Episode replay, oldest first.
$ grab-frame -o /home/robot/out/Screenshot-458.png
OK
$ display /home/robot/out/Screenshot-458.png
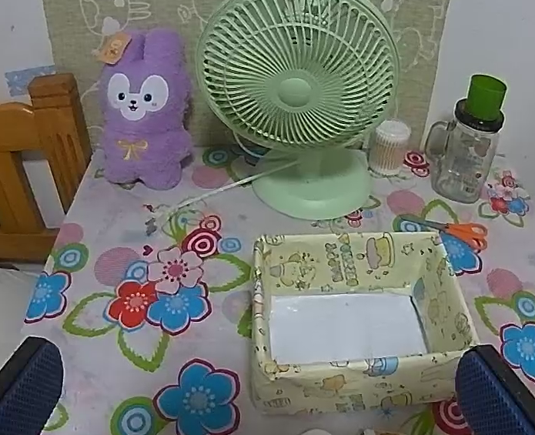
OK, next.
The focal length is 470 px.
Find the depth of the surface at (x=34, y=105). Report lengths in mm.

~646 millimetres

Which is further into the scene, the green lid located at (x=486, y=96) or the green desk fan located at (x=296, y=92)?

the green lid

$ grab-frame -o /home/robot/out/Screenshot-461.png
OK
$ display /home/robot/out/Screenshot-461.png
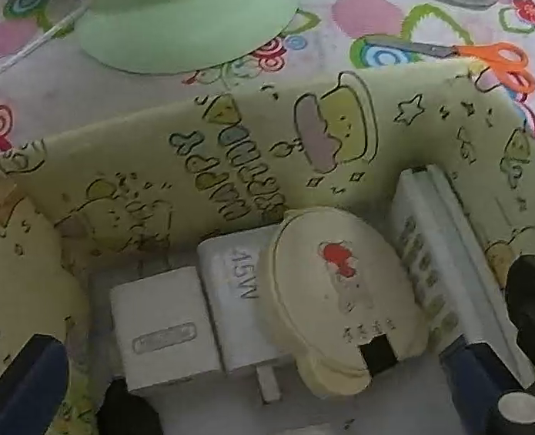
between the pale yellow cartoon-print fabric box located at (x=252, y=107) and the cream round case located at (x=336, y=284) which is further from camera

the cream round case

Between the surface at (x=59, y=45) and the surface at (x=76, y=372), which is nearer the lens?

the surface at (x=76, y=372)

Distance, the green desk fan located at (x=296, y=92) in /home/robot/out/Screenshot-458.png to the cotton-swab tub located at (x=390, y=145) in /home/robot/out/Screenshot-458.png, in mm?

~263 millimetres

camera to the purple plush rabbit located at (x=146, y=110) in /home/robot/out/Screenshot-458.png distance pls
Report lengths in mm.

~613 millimetres

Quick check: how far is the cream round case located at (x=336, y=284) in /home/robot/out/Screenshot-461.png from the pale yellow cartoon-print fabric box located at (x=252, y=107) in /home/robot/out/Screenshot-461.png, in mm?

~75 millimetres

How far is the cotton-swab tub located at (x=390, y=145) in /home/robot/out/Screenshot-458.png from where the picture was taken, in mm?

~677 millimetres

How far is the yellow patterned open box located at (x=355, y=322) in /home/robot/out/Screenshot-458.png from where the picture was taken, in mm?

~499 millimetres

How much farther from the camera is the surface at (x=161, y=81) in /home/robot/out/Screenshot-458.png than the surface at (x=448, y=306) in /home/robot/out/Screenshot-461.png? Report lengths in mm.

439 millimetres

